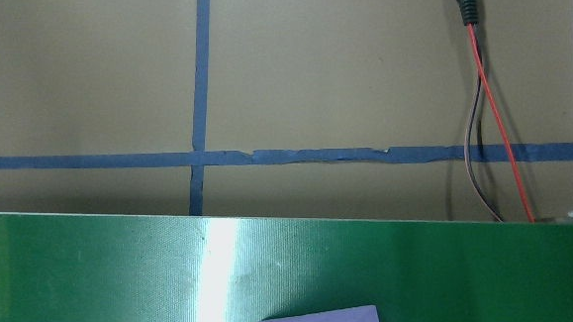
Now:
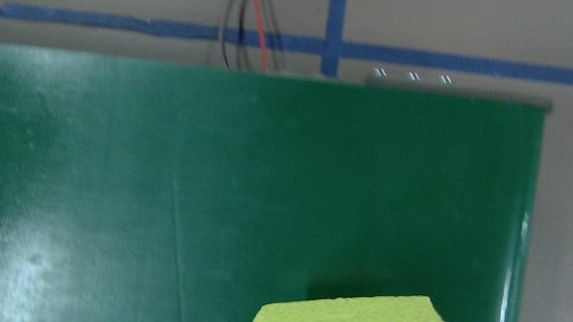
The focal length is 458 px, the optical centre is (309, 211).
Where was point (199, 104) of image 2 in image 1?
[494, 259]
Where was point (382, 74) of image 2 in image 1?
out of view
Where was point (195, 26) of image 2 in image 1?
[433, 148]
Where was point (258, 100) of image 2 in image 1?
[560, 250]
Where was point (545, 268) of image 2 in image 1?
out of view
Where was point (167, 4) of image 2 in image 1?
[402, 131]
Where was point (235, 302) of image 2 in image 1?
out of view
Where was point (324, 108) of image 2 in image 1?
out of view
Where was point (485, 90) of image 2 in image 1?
out of view
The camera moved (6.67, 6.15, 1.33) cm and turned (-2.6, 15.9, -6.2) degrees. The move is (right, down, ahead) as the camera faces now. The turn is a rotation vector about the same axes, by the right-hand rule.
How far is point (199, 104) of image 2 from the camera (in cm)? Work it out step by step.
Same point in image 1: (494, 259)
Lens distortion: small
Corrected for the turn = (494, 259) rotated by (2.6, -15.9, 6.2) degrees = (353, 247)
Parallax in x = 353 - 199 = 154 px
Pixels from centre = 353 - 309 = 44 px
Depth = (focal length * move right - pixels from centre * move ahead) / parallax = (458 * 6.67 - 44 * 1.33) / 154 = (3054.86 - 58.52) / 154 = 2996.34 / 154 = 19.5 cm
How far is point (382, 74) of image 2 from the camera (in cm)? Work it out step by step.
Same point in image 1: out of view, so can't triangulate
Depth by eye ~ 26.3 cm
